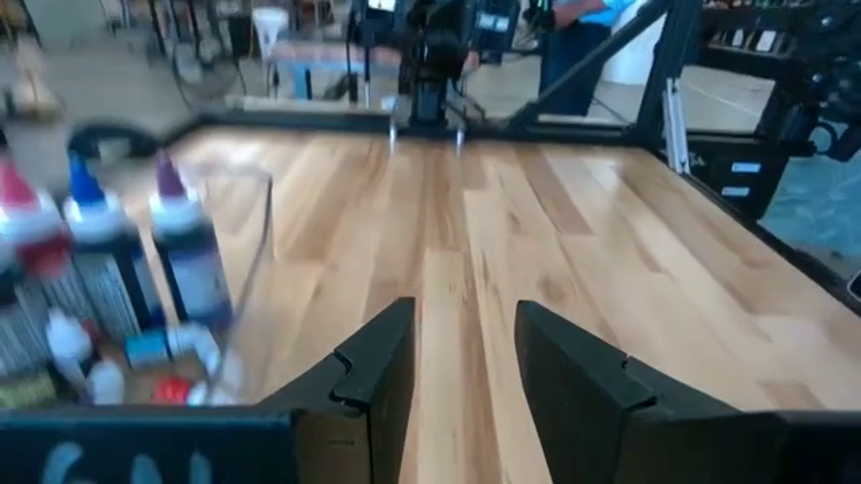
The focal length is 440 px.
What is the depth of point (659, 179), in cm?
62.3
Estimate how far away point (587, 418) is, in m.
0.070
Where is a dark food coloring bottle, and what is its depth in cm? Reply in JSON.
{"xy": [183, 230], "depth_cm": 26.1}
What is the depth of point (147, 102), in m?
3.763
